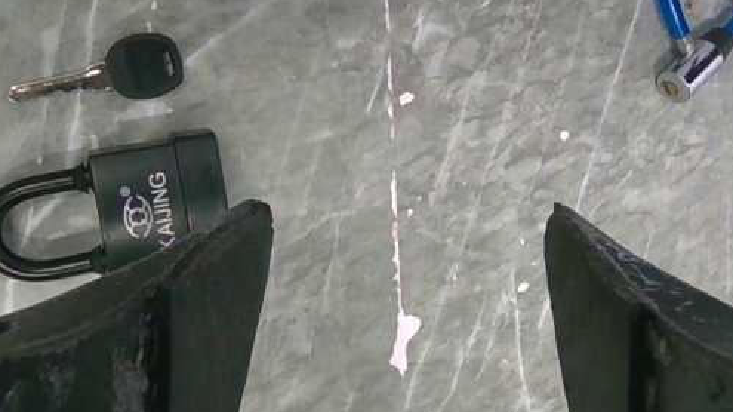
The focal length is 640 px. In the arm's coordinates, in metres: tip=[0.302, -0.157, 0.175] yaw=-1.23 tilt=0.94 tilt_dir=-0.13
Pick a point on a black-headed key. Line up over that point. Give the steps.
Black-headed key: pixel (110, 70)
Spot straight below the gripper: (227, 149)
Offset right in the picture ≈ -0.047 m
Offset up in the picture ≈ 0.034 m
Picture right, in the arm's axes = (cos(yaw), sin(yaw)) = (cos(-1.23), sin(-1.23)) = (0.334, -0.942)
Picture up, in the arm's axes = (-sin(yaw), cos(yaw)) = (0.942, 0.334)
Move = offset right × picture right + offset up × picture up = -0.047 × (0.334, -0.942) + 0.034 × (0.942, 0.334) = (0.016, 0.056) m
Target = tip + move = (0.302, -0.157) + (0.016, 0.056) = (0.318, -0.101) m
Length of the move = √(0.016² + 0.056²) = 0.058 m
Lined up to begin with (within 0.02 m)? 0.058 ≥ 0.02, so no
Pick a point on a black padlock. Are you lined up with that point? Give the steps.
Black padlock: pixel (126, 209)
Spot straight below the gripper: (227, 149)
Offset right in the picture ≈ -0.045 m
Offset up in the picture ≈ -0.019 m
Picture right, in the arm's axes = (cos(yaw), sin(yaw)) = (cos(-1.23), sin(-1.23)) = (0.334, -0.942)
Picture up, in the arm's axes = (-sin(yaw), cos(yaw)) = (0.942, 0.334)
Move = offset right × picture right + offset up × picture up = -0.045 × (0.334, -0.942) + (-0.019) × (0.942, 0.334) = (-0.033, 0.036) m
Target = tip + move = (0.302, -0.157) + (-0.033, 0.036) = (0.269, -0.121) m
Length of the move = √((-0.033)² + 0.036²) = 0.049 m
Lined up (within 0.02 m)? 0.049 ≥ 0.02, so no
